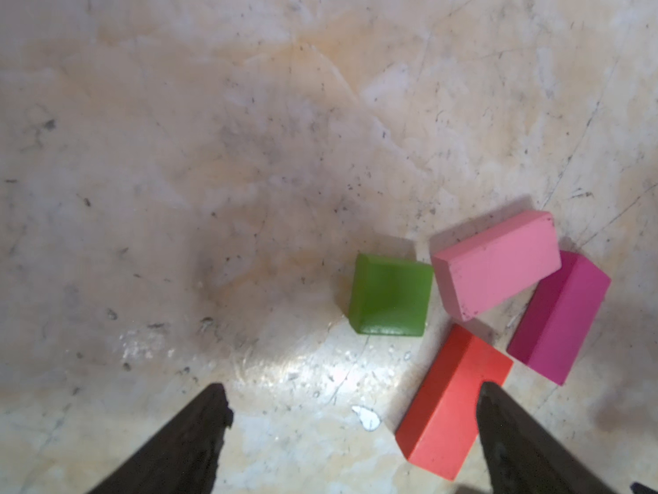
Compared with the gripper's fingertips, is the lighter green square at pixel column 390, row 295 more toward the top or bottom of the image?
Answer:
top
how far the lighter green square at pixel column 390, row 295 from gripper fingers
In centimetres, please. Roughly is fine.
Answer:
4 cm
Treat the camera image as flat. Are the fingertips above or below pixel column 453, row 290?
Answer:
below
